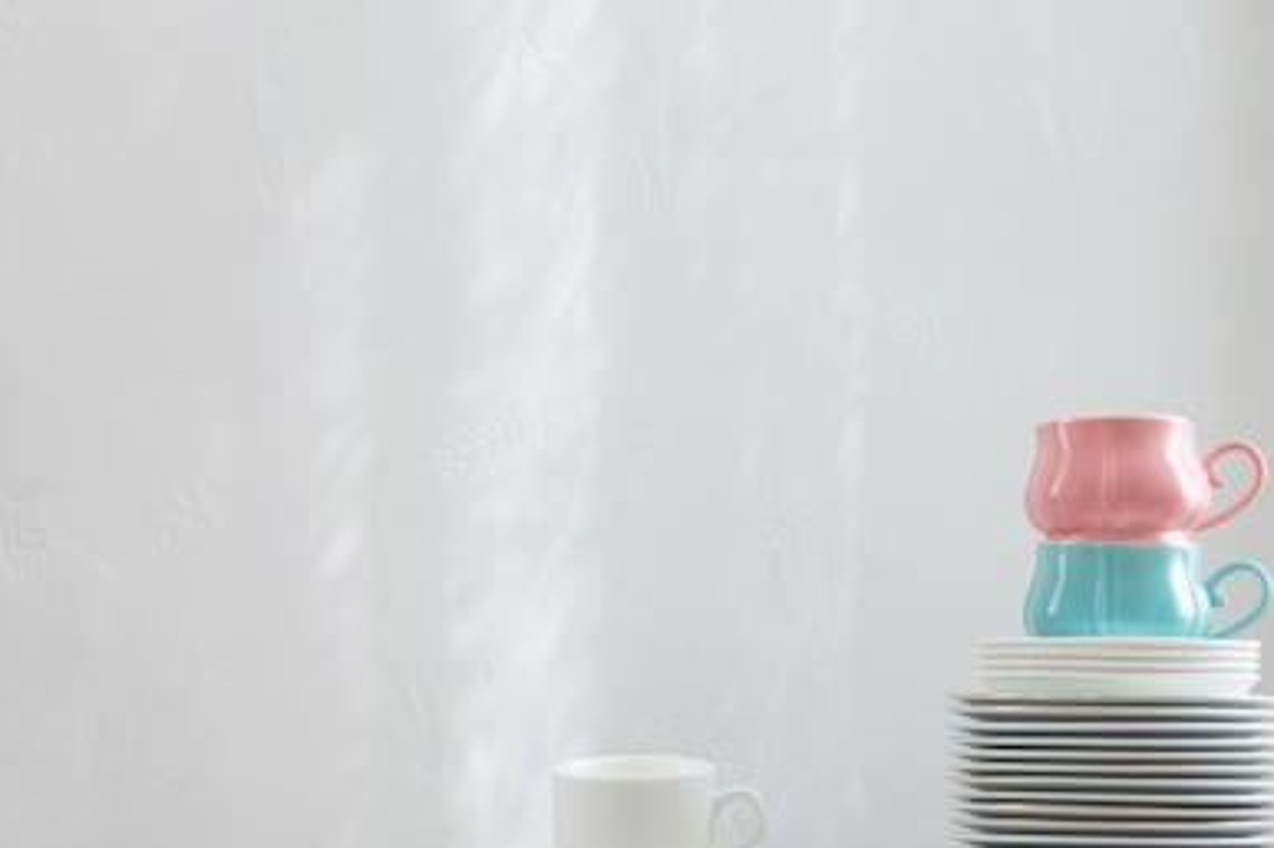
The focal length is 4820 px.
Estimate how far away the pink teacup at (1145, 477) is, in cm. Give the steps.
Opposite edges: (1026, 482), (1268, 481)
Actual span ≈ 15.0 cm
Apparent span = √((1268 - 1026)² + (482 - 481)²) = 242 px
Depth = focal length · actual span / apparent span = 4820 · 15.0 / 242 = 298.8 cm
